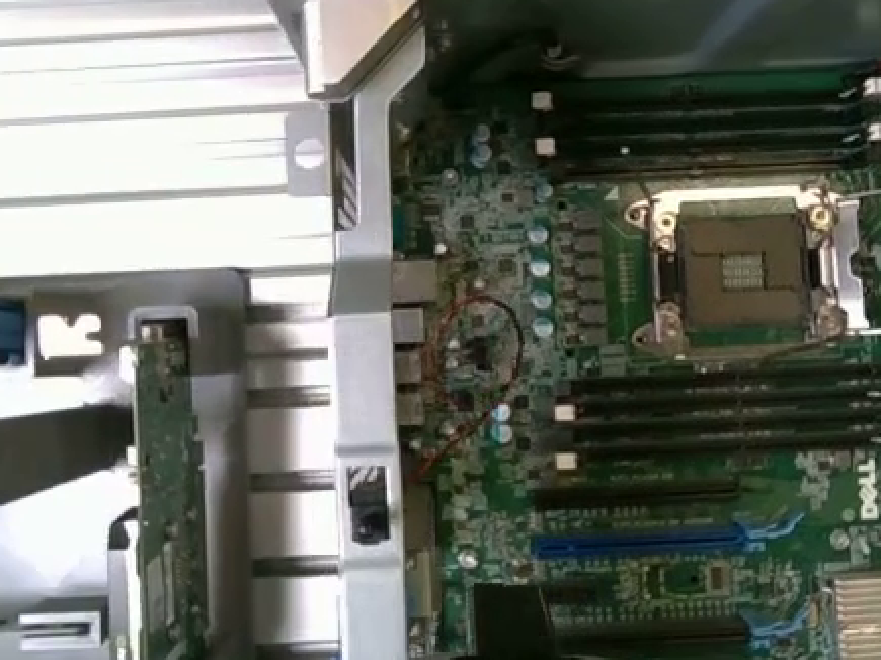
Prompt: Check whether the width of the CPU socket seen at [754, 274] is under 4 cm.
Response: no

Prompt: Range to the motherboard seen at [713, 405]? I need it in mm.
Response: 356 mm

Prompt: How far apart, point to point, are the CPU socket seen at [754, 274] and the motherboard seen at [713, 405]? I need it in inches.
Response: 2.5 in

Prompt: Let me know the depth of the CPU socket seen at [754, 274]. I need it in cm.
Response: 36.1 cm

